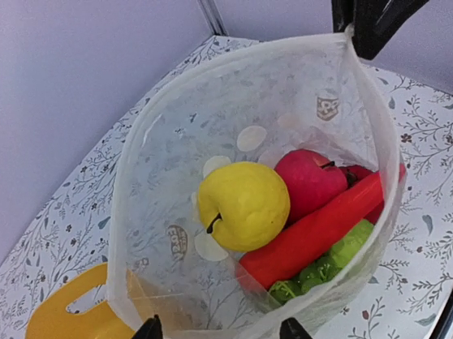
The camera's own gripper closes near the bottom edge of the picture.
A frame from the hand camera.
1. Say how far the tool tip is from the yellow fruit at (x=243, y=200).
11.3 cm
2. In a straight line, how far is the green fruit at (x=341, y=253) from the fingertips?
16.0 cm
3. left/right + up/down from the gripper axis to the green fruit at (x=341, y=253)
right: 10.2 cm and down: 5.4 cm
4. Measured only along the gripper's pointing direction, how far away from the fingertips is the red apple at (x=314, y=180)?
14.4 cm
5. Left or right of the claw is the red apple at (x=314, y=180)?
right
